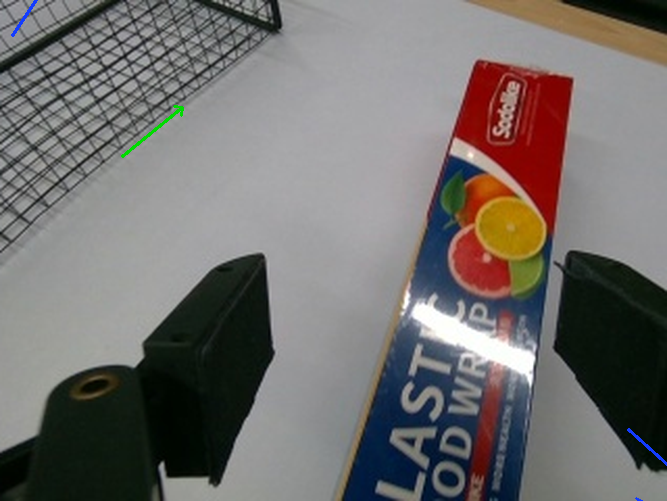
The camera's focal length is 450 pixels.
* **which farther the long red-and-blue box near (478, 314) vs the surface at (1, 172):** the surface at (1, 172)
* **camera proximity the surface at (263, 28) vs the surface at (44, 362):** the surface at (44, 362)
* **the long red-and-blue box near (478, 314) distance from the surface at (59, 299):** 20.7 cm
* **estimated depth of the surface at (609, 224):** 23.9 cm
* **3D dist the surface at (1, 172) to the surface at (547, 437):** 32.8 cm
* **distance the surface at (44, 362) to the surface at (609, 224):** 29.7 cm
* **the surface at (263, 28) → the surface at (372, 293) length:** 23.8 cm
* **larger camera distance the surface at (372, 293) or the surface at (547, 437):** the surface at (372, 293)
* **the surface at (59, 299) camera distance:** 24.2 cm
